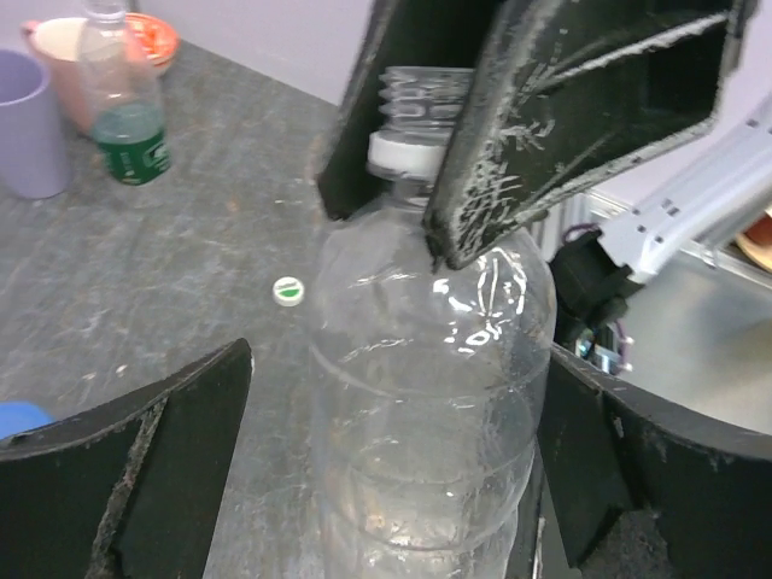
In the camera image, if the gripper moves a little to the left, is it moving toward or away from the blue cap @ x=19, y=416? toward
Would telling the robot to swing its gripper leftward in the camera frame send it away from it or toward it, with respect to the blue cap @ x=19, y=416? toward it
